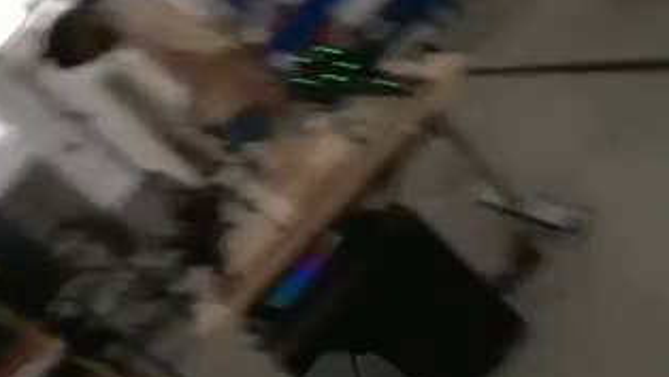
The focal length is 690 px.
The distance of the surface at (x=627, y=26) from the surface at (x=586, y=28) is about 0.34m.
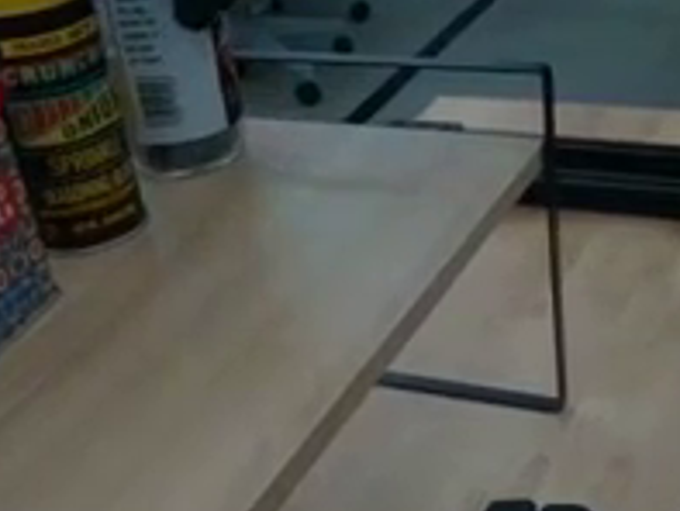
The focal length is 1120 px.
The distance of the surface at (x=170, y=474) from the surface at (x=509, y=12) is about 3.45m.
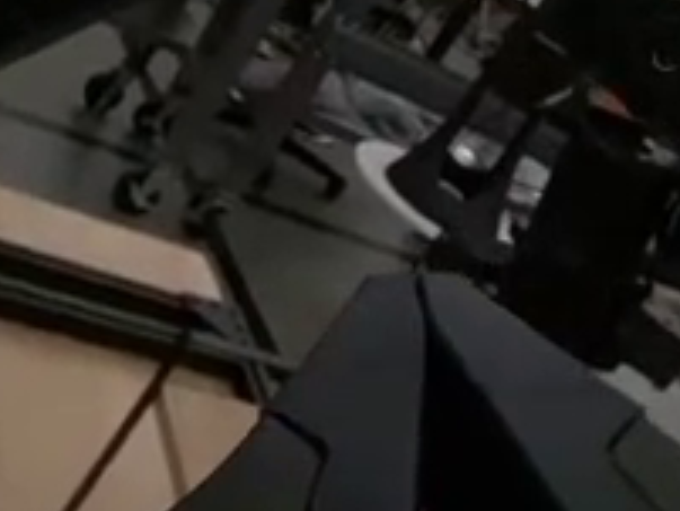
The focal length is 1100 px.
The distance of the surface at (x=542, y=214) from the surface at (x=28, y=160) is about 2.37m.
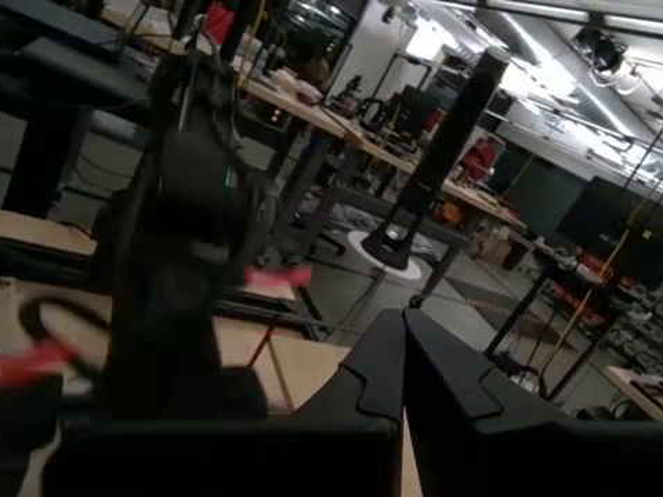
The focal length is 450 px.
The distance of the surface at (x=188, y=158) from the surface at (x=526, y=104) is about 5.69m.
